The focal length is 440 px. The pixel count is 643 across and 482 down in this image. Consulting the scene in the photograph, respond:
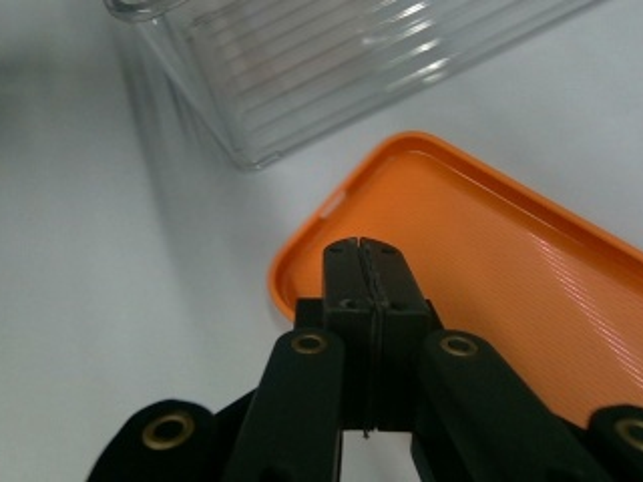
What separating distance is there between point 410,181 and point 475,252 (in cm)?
3.2

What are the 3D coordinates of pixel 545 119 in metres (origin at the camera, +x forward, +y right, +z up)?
(0.151, 0.077, 0.042)

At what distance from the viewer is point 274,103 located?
0.172 m

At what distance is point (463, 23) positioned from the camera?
0.173 m

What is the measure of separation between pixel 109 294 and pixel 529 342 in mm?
138

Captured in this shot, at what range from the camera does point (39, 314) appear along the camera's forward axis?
0.156 m

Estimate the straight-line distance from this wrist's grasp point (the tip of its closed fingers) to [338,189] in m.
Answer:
0.045

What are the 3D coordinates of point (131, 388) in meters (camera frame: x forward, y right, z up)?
(0.139, -0.061, -0.048)

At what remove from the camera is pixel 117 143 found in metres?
0.180

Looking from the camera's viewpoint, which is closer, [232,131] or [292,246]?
[292,246]

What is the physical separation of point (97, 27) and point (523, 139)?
201 millimetres

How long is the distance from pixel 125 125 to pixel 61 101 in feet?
0.134

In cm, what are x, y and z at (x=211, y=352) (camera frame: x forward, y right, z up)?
(13.9, -3.5, -3.6)

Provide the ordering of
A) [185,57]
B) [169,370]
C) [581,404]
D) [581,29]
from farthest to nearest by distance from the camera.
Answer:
[185,57] → [581,29] → [169,370] → [581,404]

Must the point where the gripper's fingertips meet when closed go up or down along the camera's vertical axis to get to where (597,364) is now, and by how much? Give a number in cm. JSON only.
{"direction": "down", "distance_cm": 2.7}

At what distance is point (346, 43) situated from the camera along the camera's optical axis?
0.178m

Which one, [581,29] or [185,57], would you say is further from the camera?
[185,57]

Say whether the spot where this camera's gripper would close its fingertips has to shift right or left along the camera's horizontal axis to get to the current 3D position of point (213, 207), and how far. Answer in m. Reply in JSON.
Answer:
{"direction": "left", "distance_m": 0.047}

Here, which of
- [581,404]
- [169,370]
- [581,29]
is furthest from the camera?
[581,29]

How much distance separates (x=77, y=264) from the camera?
16.1 centimetres

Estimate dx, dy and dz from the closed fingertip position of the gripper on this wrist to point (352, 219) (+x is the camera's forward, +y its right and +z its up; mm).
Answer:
(36, 3, 14)

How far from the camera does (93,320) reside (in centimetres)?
15.1

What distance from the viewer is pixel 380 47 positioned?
0.574 ft

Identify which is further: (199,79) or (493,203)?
(199,79)

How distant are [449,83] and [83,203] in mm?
149

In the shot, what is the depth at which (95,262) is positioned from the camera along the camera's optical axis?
0.160 metres

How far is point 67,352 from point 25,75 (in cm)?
14.4
